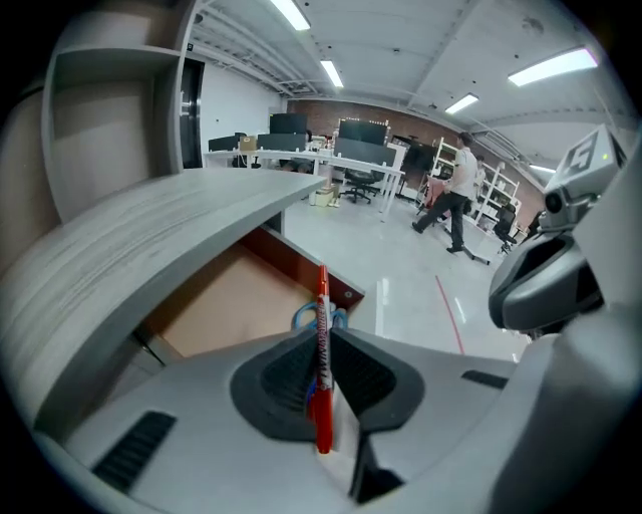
Prompt: Say which is nearer to the lens: pixel [231, 165] or the open drawer at [237, 301]. Format: JSON
Response: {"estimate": "open drawer at [237, 301]"}

Prompt: What's the depth of pixel [437, 328] in this frame (m)? Format: JSON
Response: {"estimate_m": 0.84}

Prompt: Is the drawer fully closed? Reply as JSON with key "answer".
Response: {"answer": "no"}

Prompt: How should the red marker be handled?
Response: Grip it gently around the barrel.

Prompt: Which of these is closer to the viewer: pixel [344, 221] or pixel [340, 255]? Format: JSON
Response: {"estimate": "pixel [340, 255]"}

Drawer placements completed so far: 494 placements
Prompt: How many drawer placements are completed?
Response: 494 placements have been completed so far.

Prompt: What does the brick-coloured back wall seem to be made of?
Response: It seems to be made of brick.

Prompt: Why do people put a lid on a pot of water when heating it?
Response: A lid traps heat, so the water boils sooner.

Prompt: Is pixel [347, 291] further away from the camera than pixel [417, 177]? Format: JSON
Response: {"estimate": false}

